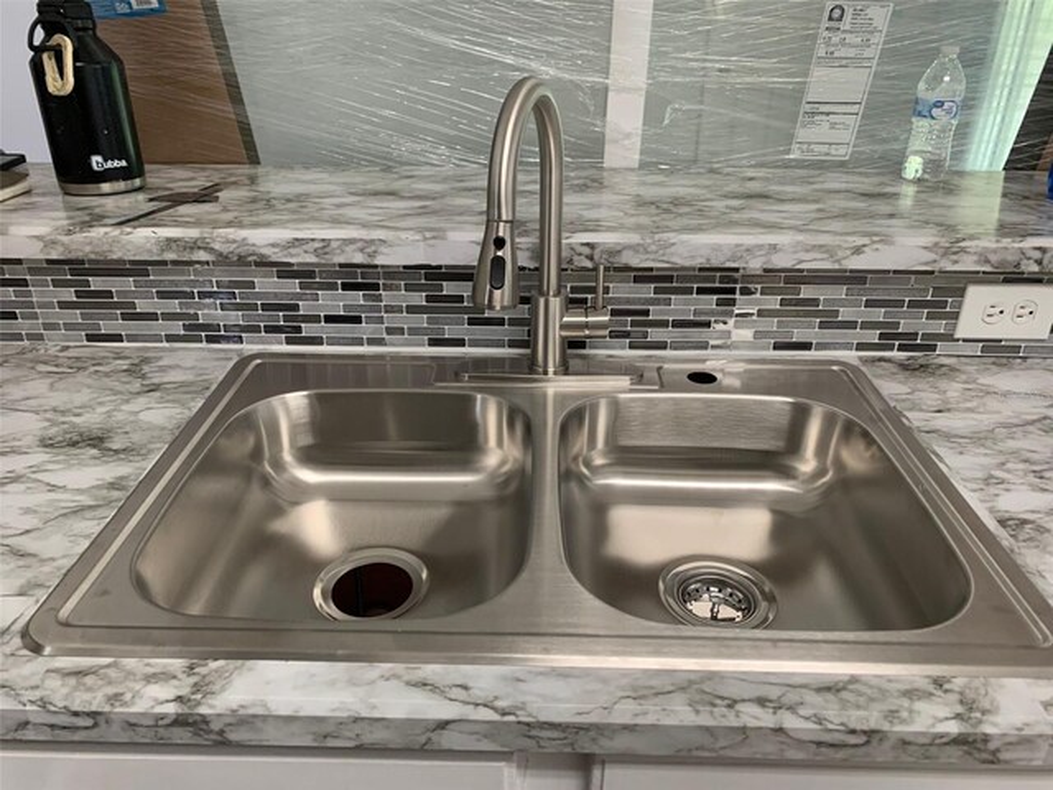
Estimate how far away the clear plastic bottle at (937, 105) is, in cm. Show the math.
Endpoints: (950, 45), (923, 180)
Real span ~ 20.2 cm
Span in pixels = sqrt((950 - 923)**2 + (180 - 45)**2) = 138 px
Focal length ~ 850 px
Distance = focal length * real span / span in pixels = 850 * 20.2 / 138 = 124.4 cm
